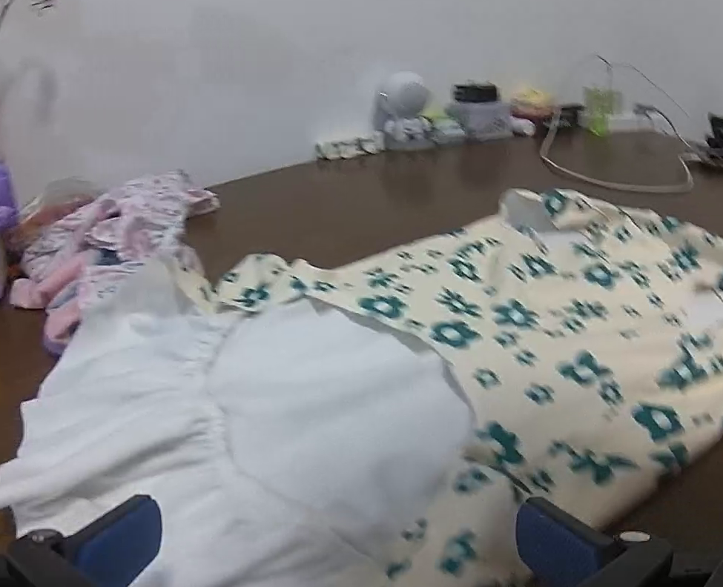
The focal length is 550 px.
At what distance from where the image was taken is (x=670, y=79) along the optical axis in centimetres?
113.7

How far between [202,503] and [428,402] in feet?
0.41

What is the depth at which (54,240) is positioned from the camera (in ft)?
1.80

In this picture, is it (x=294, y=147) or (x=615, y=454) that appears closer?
(x=615, y=454)

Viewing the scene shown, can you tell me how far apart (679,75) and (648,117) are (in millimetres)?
273

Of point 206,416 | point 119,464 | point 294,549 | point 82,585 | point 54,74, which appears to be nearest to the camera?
point 82,585

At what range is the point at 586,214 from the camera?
47.9 cm

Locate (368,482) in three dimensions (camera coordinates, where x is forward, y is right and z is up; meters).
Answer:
(0.234, 0.004, -0.083)

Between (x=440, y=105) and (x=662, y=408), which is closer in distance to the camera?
(x=662, y=408)

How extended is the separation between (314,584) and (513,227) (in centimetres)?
37.8

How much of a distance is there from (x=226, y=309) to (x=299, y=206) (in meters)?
0.28

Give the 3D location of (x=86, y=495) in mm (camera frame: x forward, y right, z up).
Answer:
(227, -131, -93)

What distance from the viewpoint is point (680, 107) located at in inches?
45.35

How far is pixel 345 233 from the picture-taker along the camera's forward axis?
0.54 metres

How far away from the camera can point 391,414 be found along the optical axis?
0.902 feet

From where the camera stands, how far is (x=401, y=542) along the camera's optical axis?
203mm

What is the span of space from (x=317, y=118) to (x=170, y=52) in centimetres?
26.2

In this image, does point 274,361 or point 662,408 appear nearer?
point 662,408

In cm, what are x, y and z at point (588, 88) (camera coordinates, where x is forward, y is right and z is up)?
(101.2, 46.0, 43.2)

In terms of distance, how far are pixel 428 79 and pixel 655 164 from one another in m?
0.42

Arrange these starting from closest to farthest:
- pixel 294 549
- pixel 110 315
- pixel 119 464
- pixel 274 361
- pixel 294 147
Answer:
pixel 294 549 < pixel 119 464 < pixel 274 361 < pixel 110 315 < pixel 294 147

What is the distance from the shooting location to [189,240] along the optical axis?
589 mm

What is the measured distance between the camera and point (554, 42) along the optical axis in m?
1.04
